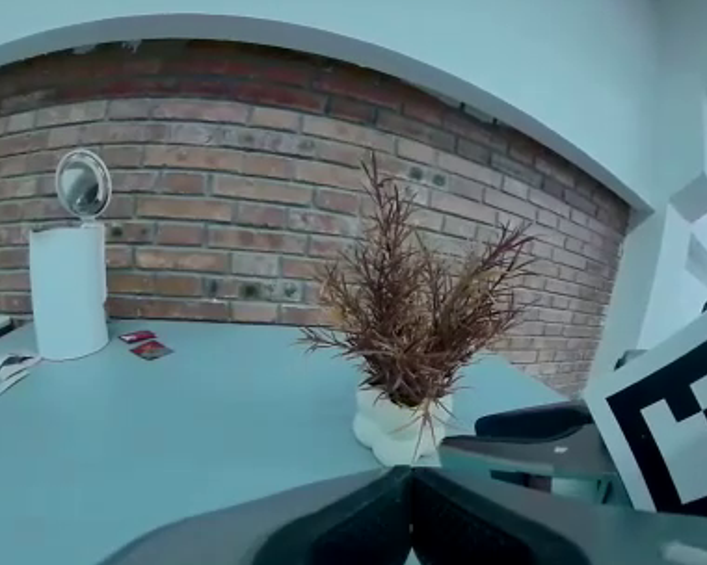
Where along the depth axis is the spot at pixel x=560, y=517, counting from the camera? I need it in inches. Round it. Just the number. 2
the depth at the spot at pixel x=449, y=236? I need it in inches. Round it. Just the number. 30
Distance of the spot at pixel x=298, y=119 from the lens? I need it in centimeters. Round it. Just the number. 65
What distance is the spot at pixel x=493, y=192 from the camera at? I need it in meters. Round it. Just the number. 0.78
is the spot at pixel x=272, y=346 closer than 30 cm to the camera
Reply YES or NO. NO
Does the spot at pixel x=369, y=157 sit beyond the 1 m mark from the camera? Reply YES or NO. NO
